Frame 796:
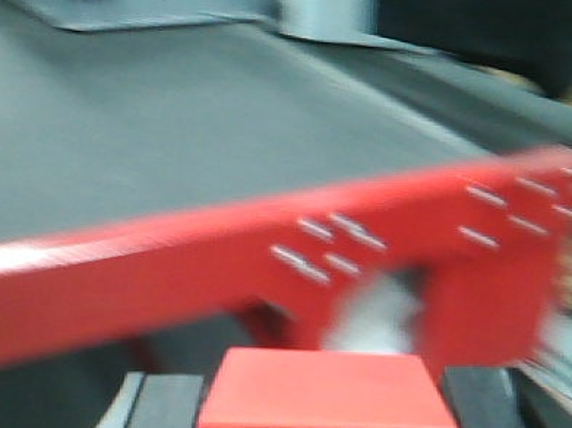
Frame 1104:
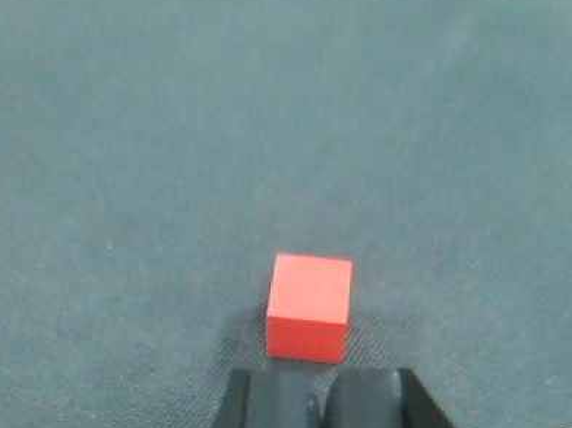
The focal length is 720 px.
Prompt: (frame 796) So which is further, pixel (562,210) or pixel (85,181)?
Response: Pixel (562,210).

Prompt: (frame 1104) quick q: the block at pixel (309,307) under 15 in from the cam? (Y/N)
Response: Y.

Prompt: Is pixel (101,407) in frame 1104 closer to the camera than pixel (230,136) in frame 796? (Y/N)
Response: Y.

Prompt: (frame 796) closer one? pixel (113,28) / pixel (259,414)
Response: Pixel (259,414).

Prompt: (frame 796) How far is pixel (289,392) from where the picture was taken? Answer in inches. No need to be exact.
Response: 4 in.

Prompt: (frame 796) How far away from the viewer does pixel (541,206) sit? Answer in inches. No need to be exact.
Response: 37 in.

